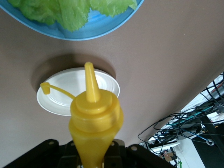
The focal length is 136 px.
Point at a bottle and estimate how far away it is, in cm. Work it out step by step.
Location: (95, 112)
Opposite edges: (68, 127), (118, 100)
Span in the image = sqrt((118 - 68)^2 + (127 - 100)^2) = 57 px
True span: about 4.1 cm
Depth = focal length * true span / span in the image = 136 * 4.1 / 57 = 9.8 cm
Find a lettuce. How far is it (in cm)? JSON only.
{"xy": [70, 10], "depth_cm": 16.5}
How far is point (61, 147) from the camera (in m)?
0.109
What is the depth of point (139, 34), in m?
0.261
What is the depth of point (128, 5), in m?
0.187
